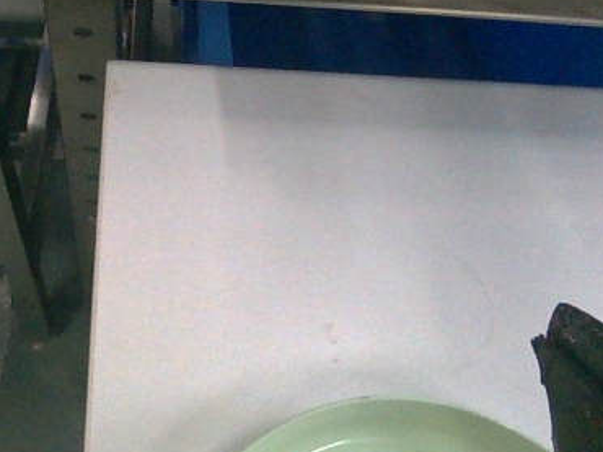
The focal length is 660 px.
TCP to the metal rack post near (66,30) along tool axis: 0.371 m
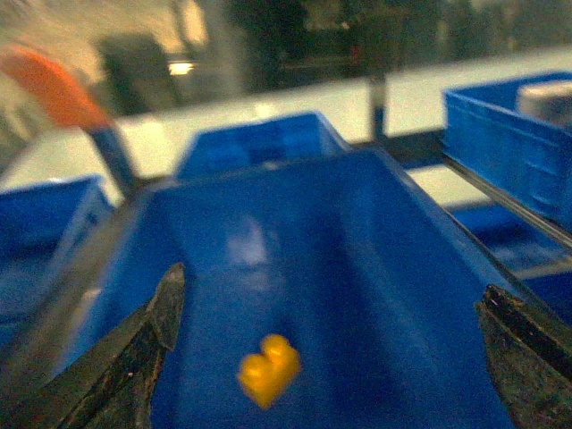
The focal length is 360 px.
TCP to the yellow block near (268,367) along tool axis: 0.173 m
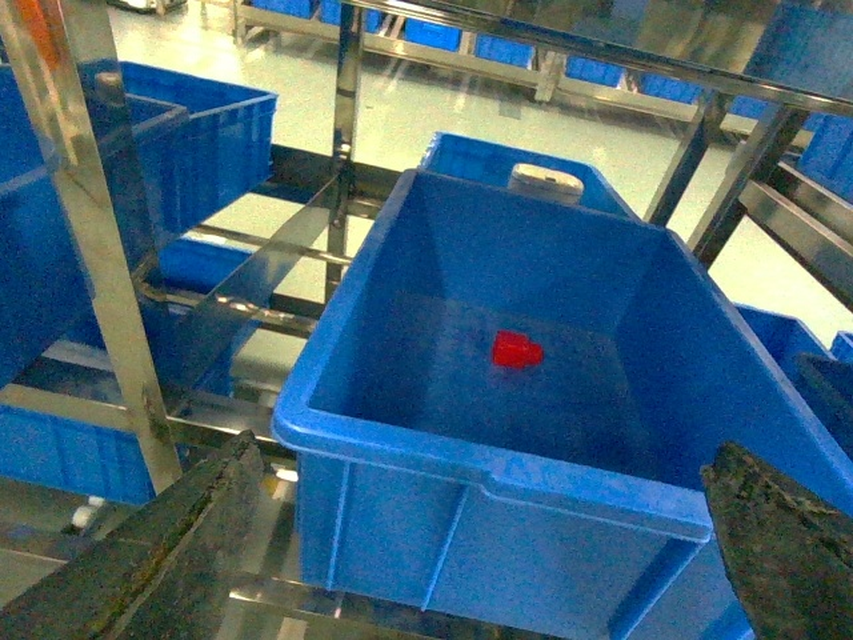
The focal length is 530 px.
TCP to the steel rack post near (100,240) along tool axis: 0.262 m
